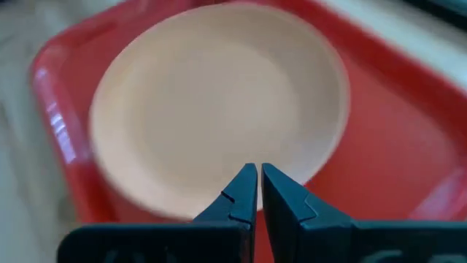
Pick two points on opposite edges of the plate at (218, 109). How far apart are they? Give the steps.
Real size ≈ 26.4 cm
Edges: (92, 145), (342, 65)
Size in the image = √((342 - 92)² + (145 - 65)²) = 262 px
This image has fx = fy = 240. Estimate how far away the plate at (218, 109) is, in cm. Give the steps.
Depth = focal length × real size / size in the image = 240 × 26.4 / 262 = 24.2 cm
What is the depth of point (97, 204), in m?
0.224
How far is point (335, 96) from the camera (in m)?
0.229
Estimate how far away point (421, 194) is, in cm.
20.9
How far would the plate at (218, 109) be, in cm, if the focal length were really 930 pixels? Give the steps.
Depth = focal length × real size / size in the image = 930 × 26.4 / 262 = 93.7 cm
